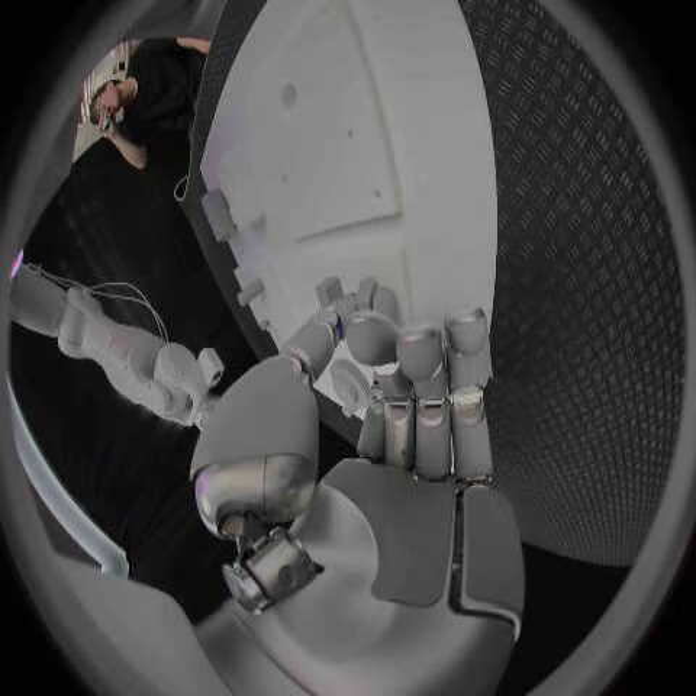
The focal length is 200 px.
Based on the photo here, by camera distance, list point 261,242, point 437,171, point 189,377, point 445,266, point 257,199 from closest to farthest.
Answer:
point 437,171 < point 445,266 < point 257,199 < point 261,242 < point 189,377

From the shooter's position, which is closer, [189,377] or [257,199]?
[257,199]

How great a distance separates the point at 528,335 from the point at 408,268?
80mm

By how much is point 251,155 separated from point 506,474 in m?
0.352

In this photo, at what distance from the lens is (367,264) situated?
0.123m

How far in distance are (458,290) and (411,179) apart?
0.055 metres

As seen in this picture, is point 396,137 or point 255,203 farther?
point 255,203

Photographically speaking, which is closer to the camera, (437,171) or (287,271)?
(437,171)

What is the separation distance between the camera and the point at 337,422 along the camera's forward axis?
0.408 meters

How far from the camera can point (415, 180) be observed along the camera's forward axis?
0.274 feet

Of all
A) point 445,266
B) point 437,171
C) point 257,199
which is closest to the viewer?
point 437,171

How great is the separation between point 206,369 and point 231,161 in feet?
0.903

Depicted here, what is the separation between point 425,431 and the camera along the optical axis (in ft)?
0.274

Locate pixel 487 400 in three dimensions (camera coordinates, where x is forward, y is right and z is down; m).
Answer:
(0.130, 0.105, 0.032)

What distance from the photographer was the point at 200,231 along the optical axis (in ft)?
1.340

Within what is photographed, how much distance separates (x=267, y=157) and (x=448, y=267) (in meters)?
0.156

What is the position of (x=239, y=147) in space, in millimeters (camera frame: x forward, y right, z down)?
(136, -108, -158)

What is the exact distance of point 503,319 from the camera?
94 millimetres

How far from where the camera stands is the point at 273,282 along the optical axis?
0.230 m

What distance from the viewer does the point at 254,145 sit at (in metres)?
0.127

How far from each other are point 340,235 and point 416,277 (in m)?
0.060

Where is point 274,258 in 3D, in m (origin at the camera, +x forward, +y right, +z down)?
(0.209, -0.087, -0.083)

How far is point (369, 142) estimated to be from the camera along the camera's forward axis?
7.9cm
